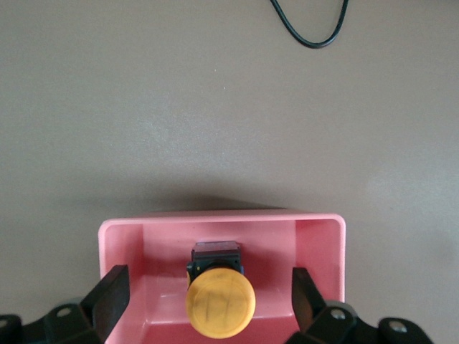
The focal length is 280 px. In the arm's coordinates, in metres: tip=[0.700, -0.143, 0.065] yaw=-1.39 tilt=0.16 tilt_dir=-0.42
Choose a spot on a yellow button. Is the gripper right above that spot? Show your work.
Yellow button: at (220, 295)
Where the gripper would land: (213, 274)
Offset right in the image: about 0.004 m
Offset up in the image: about -0.008 m
Image right, in the arm's axes = (cos(yaw), sin(yaw)) = (cos(-1.39), sin(-1.39)) = (0.180, -0.984)
Image up, in the arm's axes = (-sin(yaw), cos(yaw)) = (0.984, 0.180)
Move = offset right * image right + offset up * image up = 0.004 * (0.180, -0.984) + (-0.008) * (0.984, 0.180) = (-0.007, -0.005) m
New position = tip + move = (0.700, -0.143) + (-0.007, -0.005) = (0.693, -0.148) m
Length of the move = sqrt((-0.007)^2 + (-0.005)^2) = 0.009 m
Lined up (within 0.02 m)? 0.009 < 0.02, so yes
